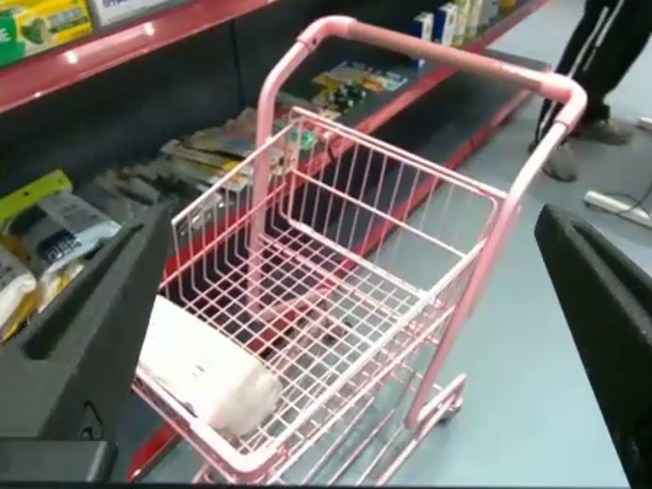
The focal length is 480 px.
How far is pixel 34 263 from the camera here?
782 mm

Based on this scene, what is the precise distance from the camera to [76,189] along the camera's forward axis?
94.4 centimetres

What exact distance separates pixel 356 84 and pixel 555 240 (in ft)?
4.24

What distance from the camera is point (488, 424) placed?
1213 millimetres

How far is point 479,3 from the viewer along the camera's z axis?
1500 millimetres

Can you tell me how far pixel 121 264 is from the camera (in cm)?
10.1

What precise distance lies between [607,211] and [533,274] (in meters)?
0.43

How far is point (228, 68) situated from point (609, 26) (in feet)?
4.18

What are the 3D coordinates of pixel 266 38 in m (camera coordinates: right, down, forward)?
(-0.150, -0.519, 1.183)

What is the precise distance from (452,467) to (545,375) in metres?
0.39

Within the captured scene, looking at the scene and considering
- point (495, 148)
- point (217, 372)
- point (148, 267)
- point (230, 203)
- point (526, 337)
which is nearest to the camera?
point (148, 267)

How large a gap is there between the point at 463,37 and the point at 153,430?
4.713 feet

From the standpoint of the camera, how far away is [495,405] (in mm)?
1248

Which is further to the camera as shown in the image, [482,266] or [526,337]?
[526,337]

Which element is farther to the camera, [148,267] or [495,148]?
[495,148]

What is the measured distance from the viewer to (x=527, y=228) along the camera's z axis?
168.3 cm

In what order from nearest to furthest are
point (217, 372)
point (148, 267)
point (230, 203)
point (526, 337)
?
point (148, 267) < point (217, 372) < point (230, 203) < point (526, 337)

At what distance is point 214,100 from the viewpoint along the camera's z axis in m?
1.14

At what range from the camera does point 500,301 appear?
1482 mm

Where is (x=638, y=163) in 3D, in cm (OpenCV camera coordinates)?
(127.0, -33.2, 195.2)

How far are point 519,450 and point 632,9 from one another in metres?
1.43

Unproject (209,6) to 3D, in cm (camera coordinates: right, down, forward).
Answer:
(-17.8, -36.5, 71.5)

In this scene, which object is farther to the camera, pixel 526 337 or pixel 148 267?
pixel 526 337
